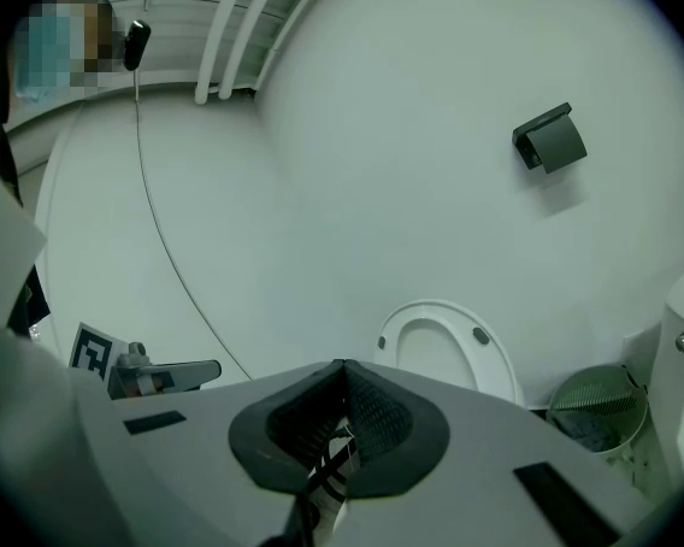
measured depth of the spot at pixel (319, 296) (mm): 1051
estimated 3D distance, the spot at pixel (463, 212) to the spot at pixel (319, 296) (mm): 824
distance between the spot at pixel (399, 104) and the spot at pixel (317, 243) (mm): 838
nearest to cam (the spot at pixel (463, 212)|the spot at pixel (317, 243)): spot at pixel (463, 212)
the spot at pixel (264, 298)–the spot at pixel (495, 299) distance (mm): 979
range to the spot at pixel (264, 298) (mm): 862
